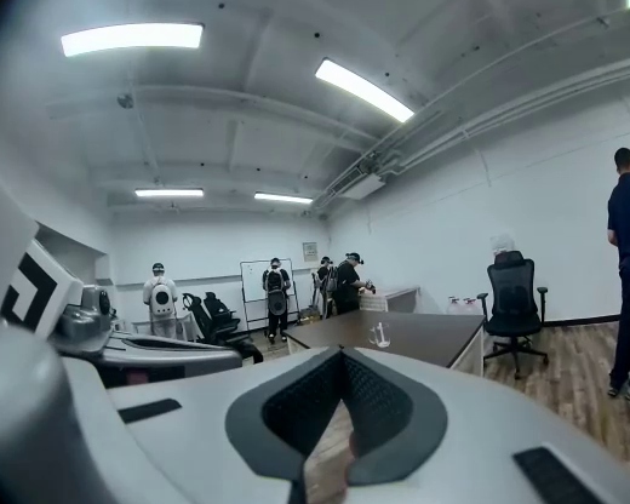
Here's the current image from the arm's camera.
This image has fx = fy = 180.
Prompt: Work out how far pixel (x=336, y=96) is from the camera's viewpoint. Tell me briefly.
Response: Pixel (x=336, y=96) is at a depth of 2.37 m.

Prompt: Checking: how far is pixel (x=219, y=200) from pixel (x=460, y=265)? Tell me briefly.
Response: Pixel (x=219, y=200) and pixel (x=460, y=265) sit about 5.55 m from each other.

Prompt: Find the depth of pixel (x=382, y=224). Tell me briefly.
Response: Pixel (x=382, y=224) has a depth from the camera of 4.08 m.

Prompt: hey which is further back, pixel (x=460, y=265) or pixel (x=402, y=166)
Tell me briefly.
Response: Of pixel (x=460, y=265) and pixel (x=402, y=166), the one with the larger depth is pixel (x=402, y=166).

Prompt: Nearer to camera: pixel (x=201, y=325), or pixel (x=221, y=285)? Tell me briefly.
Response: Pixel (x=201, y=325) and pixel (x=221, y=285) differ in depth, and the closer of them is pixel (x=201, y=325).

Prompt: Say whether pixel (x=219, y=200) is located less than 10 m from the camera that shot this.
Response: Yes.

